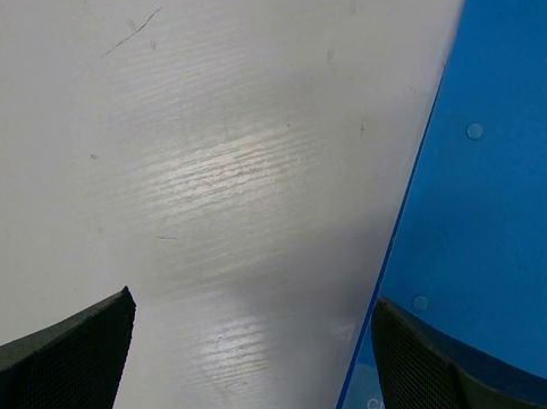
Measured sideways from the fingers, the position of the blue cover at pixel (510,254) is 5 inches right.
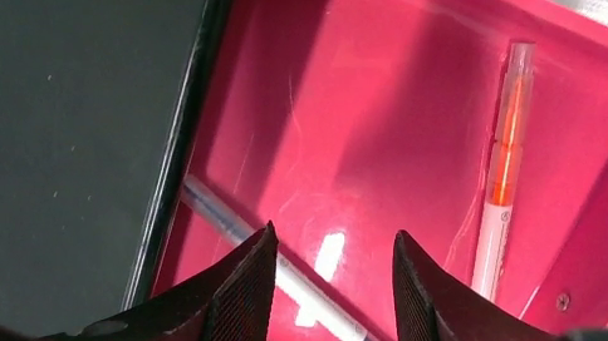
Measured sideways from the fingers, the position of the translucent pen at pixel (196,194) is 2 inches left.
